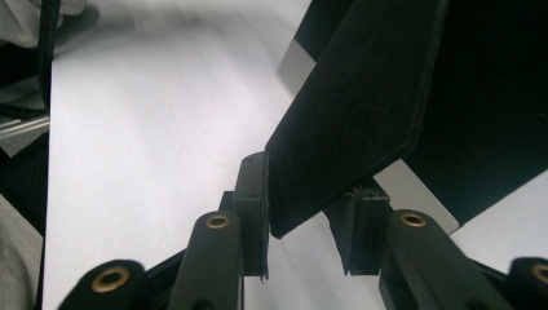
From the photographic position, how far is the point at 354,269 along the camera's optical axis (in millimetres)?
77

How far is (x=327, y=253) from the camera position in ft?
0.454

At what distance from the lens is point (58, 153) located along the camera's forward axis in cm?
18.5

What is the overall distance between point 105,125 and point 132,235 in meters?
0.090

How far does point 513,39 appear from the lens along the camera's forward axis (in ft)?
0.367

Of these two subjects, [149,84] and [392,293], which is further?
[149,84]

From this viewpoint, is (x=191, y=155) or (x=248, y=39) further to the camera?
(x=248, y=39)

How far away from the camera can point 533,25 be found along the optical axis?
0.351ft

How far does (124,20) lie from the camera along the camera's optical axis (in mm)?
280

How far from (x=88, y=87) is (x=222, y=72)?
10.8 cm

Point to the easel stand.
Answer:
(362, 109)

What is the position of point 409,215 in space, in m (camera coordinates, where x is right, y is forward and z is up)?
(0.034, 0.070, -0.015)

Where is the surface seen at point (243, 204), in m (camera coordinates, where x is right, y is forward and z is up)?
(-0.008, 0.073, -0.013)

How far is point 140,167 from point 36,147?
143 mm

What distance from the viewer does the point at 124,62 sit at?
0.784 feet

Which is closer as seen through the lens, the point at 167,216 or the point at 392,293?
the point at 392,293

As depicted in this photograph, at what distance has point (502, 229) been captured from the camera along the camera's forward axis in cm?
14.1

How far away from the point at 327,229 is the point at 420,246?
0.089m
